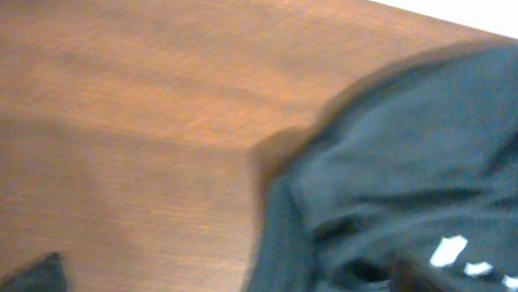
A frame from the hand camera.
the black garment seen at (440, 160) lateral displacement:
17.7 cm to the right
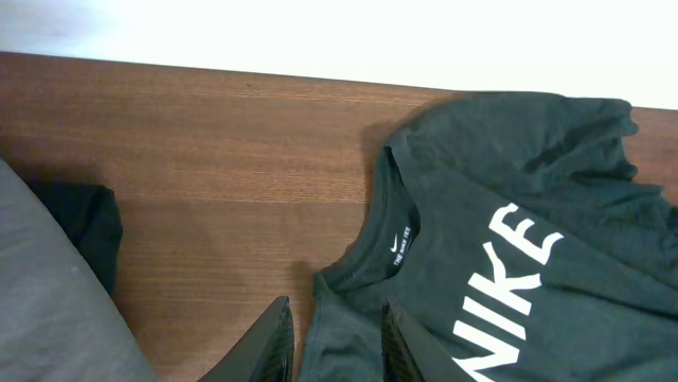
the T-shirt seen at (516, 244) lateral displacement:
21.0 cm to the right
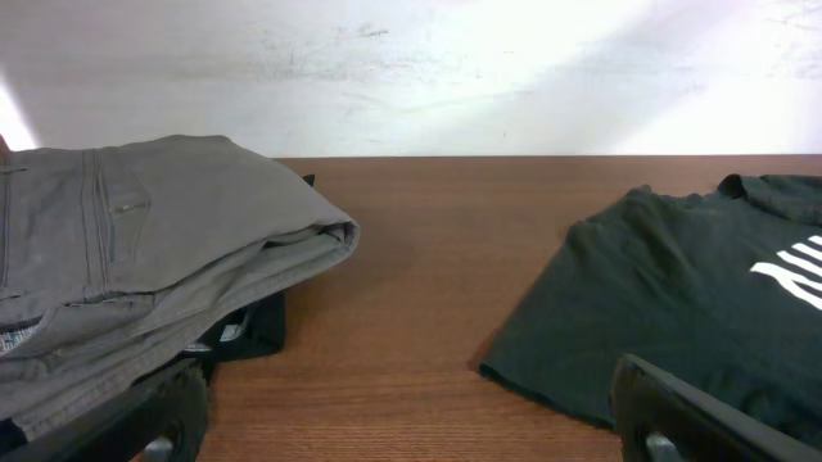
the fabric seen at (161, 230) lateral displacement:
18.4 cm to the left
